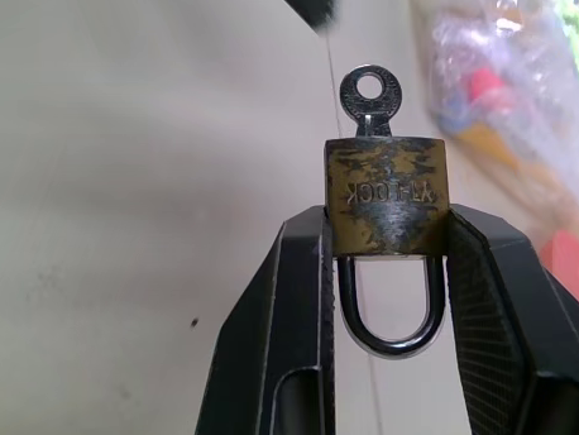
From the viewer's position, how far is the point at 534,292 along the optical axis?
0.213 feet

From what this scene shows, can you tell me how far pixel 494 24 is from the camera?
0.432m

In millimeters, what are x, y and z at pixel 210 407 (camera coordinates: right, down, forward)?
(-9, 22, 59)

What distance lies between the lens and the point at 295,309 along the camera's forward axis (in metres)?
0.067

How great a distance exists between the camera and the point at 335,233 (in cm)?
9.4

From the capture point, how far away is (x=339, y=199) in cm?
9.5

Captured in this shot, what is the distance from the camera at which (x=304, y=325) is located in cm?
6.5

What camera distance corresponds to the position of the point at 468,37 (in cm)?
42.6

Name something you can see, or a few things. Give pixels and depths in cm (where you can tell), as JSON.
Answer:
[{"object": "smooth silvery shackle", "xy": [387, 310]}, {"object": "brass padlock", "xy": [387, 194], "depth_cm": 9.4}]

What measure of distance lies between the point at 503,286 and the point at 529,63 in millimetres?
426

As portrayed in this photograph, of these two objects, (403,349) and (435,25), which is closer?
(403,349)

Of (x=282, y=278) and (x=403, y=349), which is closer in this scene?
(x=282, y=278)

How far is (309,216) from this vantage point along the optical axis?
3.79 inches

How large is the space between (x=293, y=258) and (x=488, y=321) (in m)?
0.029

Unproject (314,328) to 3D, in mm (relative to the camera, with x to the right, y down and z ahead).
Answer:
(3, 14, 64)

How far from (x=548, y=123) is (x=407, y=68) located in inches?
5.20

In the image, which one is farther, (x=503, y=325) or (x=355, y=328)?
(x=355, y=328)

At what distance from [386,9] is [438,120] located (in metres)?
0.118
